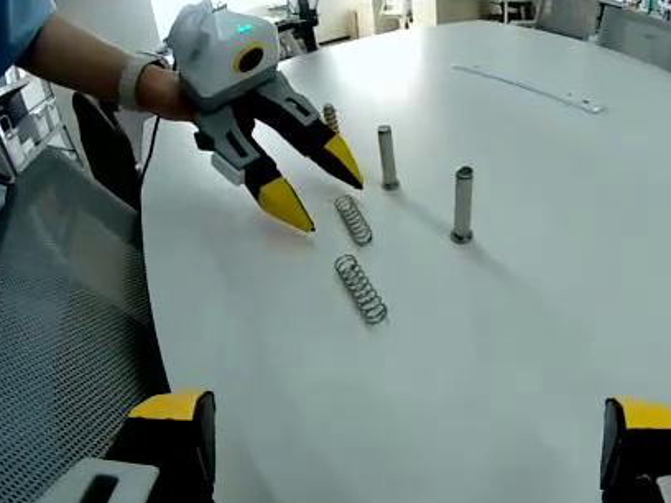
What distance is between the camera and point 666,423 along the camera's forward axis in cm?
5.4

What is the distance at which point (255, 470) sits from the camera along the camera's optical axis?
157mm

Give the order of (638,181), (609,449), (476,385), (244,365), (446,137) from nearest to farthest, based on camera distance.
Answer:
(609,449) < (476,385) < (244,365) < (638,181) < (446,137)

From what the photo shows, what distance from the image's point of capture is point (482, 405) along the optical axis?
0.157 metres

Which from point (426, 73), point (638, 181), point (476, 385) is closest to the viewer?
point (476, 385)

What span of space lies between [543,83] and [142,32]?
180.76 inches

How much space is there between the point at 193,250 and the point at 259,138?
212 mm

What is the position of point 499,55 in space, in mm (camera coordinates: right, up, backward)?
(332, 421, -594)

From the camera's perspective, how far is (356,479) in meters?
0.146

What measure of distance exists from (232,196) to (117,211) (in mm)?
166

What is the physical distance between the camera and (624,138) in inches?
11.85

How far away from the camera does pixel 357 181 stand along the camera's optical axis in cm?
28.6

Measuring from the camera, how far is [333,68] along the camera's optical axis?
654mm

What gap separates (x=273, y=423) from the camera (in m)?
0.176

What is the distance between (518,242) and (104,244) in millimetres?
411

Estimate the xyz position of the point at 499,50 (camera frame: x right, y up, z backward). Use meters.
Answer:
(0.354, 0.461, -0.629)

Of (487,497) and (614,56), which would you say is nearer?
(487,497)

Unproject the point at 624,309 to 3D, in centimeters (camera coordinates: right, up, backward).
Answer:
(18.3, -4.2, -16.6)

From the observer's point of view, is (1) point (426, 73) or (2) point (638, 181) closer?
(2) point (638, 181)

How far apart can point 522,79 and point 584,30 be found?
6.786ft

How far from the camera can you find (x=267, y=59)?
239 mm

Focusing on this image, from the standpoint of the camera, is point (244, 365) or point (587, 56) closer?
point (244, 365)

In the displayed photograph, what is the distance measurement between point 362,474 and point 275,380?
7.5 centimetres
